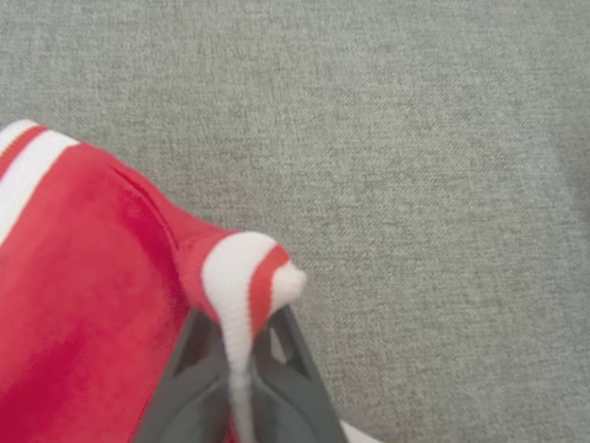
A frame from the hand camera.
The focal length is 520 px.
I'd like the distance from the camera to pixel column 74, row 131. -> About 13.5cm
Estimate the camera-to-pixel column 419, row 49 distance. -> About 16.4cm
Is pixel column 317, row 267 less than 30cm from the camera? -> Yep
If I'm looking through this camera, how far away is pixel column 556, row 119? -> About 16.1cm
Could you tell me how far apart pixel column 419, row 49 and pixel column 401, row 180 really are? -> About 4.6cm
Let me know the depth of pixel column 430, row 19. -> About 17.1cm
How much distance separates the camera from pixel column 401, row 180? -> About 14.3cm
